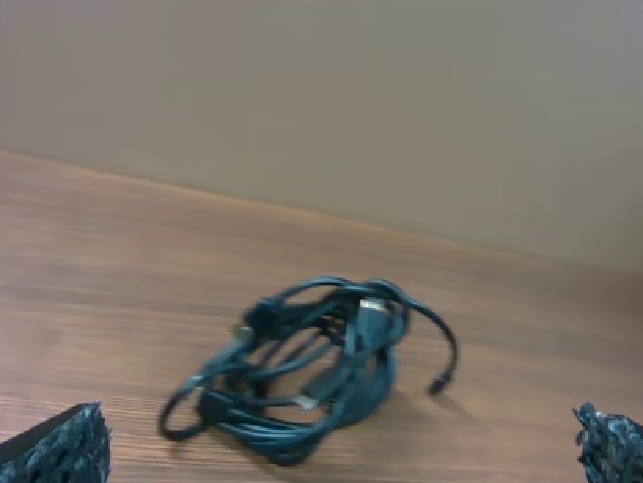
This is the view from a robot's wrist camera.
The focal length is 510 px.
<question>What's the length of the vector from the surface at <230, 24> to the surface at <601, 461>, in inches?</question>
<answer>21.2</answer>
<question>does the surface at <230, 24> sit closer to the lens than the surface at <11, 392> does</question>
<answer>no</answer>
<question>closer one? the surface at <165, 82> / the surface at <601, 461></question>
<answer>surface at <601, 461></answer>
<question>Give me the range from the camera to the surface at <606, 298>. [inches]</question>
<answer>25.2</answer>
<question>what is distance between the surface at <11, 392> and the surface at <74, 71>
[inches]</question>
<answer>14.4</answer>
